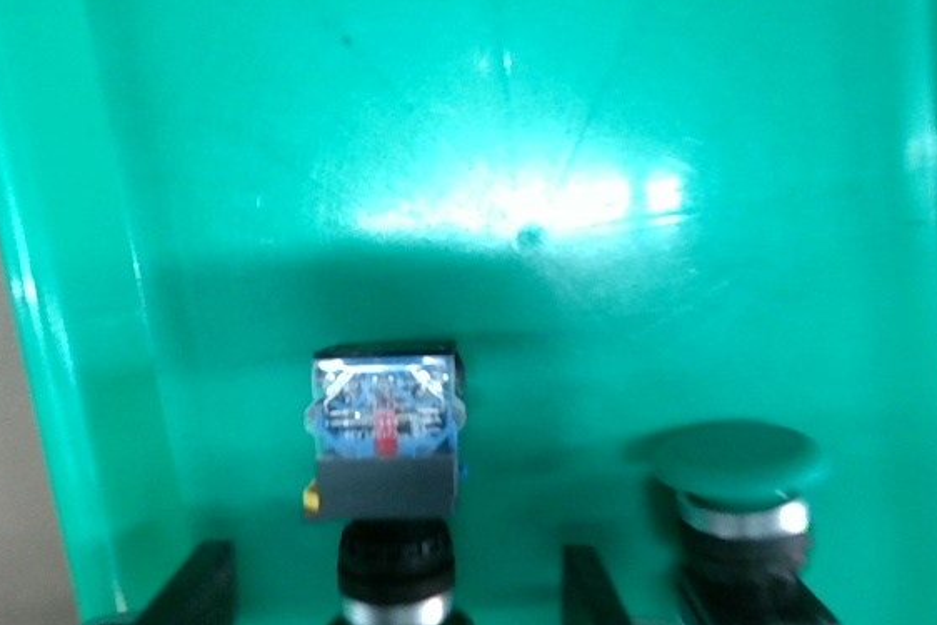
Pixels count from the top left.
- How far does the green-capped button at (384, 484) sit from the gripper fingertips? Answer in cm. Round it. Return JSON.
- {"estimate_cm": 3}
